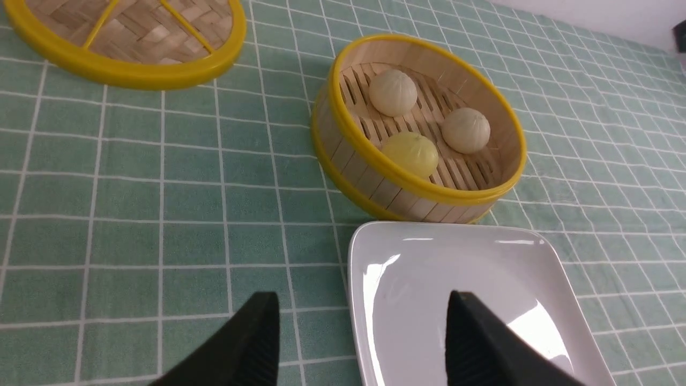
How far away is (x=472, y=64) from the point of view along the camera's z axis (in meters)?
0.704

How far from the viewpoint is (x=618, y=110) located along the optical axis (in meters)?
0.792

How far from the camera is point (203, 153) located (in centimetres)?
43.7

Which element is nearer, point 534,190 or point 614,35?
point 534,190

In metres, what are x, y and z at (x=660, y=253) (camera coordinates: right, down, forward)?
(0.393, 0.068, 0.607)

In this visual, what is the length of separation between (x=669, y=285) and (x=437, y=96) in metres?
0.355

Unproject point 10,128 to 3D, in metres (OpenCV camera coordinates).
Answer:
(-0.263, -0.055, 0.381)

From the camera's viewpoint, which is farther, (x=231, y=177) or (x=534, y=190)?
(x=534, y=190)

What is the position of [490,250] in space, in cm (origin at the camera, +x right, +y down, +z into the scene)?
(14.5, 5.1, 48.5)

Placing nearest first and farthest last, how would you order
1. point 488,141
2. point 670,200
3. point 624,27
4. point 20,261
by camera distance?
point 20,261
point 488,141
point 670,200
point 624,27

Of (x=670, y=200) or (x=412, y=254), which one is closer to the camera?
(x=412, y=254)

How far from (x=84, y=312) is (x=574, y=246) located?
19.39 inches

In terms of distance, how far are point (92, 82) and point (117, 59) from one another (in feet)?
0.097

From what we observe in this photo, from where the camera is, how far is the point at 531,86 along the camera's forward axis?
732 millimetres

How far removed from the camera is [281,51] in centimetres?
56.0

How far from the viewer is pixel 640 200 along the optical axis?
660 millimetres

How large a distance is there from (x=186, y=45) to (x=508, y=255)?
382 millimetres

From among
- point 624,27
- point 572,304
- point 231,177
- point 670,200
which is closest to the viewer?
point 231,177

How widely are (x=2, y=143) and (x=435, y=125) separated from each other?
15.90 inches

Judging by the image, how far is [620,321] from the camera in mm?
511

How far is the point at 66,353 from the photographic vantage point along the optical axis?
308 millimetres

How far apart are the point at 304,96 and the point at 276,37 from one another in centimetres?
9.5

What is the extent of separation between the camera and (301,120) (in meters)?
0.507
